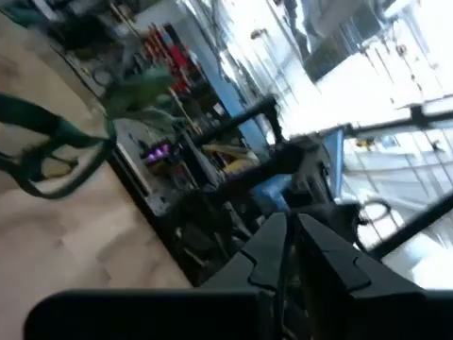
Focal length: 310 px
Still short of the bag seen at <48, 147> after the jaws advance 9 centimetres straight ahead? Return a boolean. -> True
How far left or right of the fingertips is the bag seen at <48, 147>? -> Left 17.0 centimetres.
